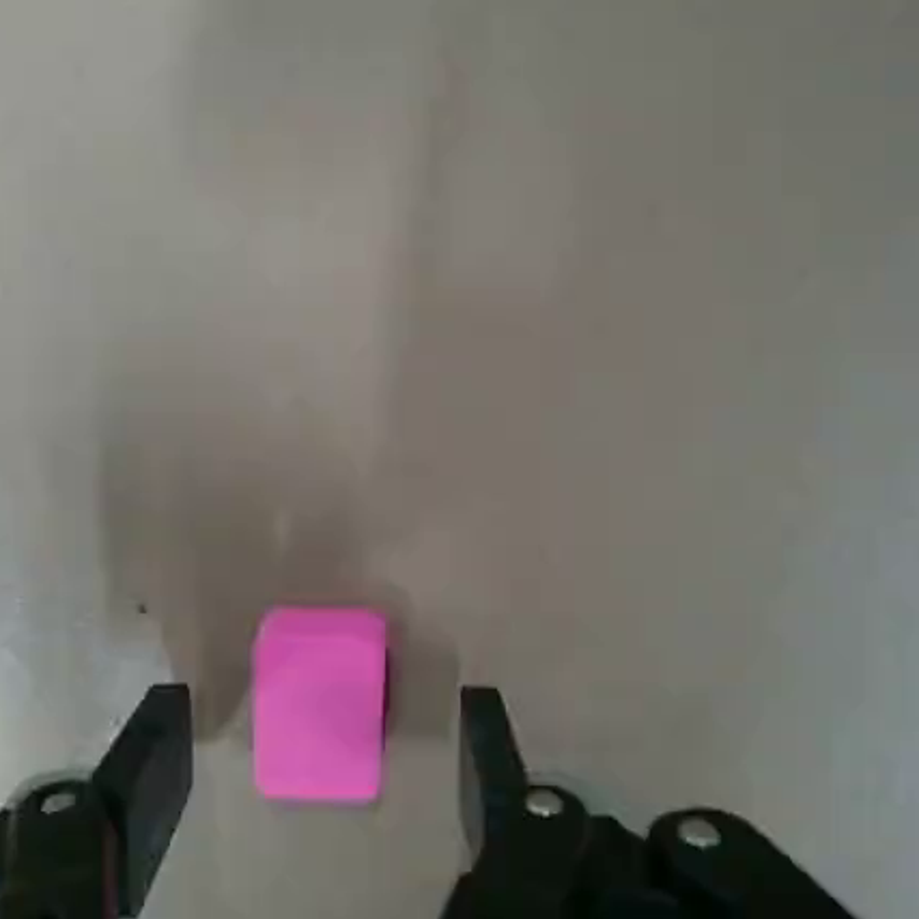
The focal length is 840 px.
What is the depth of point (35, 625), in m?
0.159
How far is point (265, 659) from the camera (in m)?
0.147
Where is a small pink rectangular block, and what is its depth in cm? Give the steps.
Pixel: (317, 657)
Opposite edges: (319, 610), (319, 801)
Span in pixels = 801 - 610 = 191 px
Actual span ~ 3.6 cm
Distance = focal length * actual span / span in pixels = 840 * 3.6 / 191 = 15.8 cm
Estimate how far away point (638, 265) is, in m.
0.140
